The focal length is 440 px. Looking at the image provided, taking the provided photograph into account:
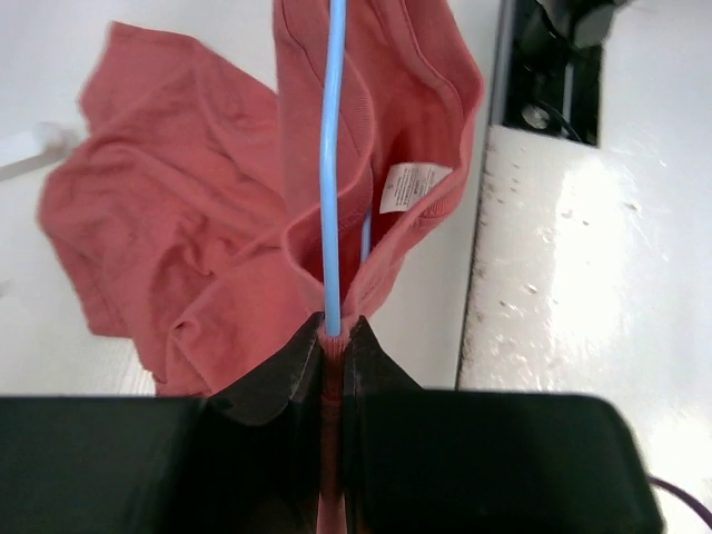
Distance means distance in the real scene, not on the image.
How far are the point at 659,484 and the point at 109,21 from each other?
0.737 meters

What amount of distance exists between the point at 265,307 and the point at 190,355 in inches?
3.03

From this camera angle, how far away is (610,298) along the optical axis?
45.3 centimetres

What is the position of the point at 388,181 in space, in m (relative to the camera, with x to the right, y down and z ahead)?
(0.016, -0.040, 0.188)

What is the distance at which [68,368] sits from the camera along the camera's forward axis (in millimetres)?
391

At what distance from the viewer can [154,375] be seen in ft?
1.274

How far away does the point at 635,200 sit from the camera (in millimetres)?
479

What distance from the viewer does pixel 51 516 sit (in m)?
0.029

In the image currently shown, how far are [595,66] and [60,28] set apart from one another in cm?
60.2

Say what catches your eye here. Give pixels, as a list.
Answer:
- hanger (332,166)

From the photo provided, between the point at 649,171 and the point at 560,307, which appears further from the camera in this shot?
the point at 649,171

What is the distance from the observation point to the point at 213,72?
1.495 feet

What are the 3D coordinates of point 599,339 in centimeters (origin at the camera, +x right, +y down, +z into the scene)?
(25.4, 6.8, 44.3)

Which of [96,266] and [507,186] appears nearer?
[96,266]

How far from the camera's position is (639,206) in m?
0.478

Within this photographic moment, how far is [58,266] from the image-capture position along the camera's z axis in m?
0.408

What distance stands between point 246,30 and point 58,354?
385 millimetres

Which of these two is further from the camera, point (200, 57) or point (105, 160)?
point (200, 57)
